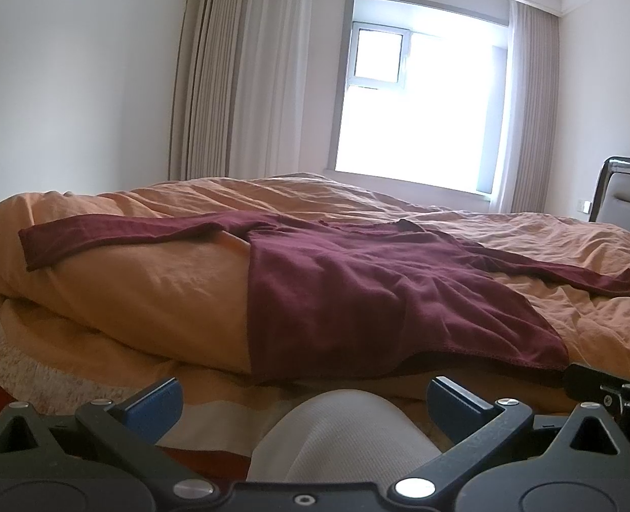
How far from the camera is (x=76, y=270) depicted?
15.13 inches

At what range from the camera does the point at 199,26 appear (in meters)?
2.674

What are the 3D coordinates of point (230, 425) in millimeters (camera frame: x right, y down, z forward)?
(-78, 156, 319)

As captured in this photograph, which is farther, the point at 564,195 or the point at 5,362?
the point at 564,195

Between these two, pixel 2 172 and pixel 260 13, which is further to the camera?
pixel 260 13

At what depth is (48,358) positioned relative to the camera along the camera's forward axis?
13.64 inches

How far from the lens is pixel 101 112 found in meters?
1.941

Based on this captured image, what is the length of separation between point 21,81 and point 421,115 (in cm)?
326.1

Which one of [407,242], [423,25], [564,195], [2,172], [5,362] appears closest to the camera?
[5,362]

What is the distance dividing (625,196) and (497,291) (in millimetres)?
1856

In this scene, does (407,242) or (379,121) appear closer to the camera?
(407,242)

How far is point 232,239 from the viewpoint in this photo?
479 mm

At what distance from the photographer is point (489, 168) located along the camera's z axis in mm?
3262

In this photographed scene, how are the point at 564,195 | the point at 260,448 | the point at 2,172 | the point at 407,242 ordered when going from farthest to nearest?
the point at 564,195
the point at 2,172
the point at 407,242
the point at 260,448

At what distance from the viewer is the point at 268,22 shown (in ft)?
8.768

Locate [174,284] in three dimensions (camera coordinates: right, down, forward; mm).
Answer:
(-147, 28, 381)

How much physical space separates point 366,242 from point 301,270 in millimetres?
270

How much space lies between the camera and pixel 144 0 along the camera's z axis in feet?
6.583

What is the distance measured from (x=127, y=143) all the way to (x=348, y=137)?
1.940 m

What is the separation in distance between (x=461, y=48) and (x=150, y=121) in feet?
9.646

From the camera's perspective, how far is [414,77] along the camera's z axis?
3.330 meters

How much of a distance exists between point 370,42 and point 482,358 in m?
3.752

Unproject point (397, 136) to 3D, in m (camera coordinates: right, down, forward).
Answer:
(0.784, -1.151, 3.455)
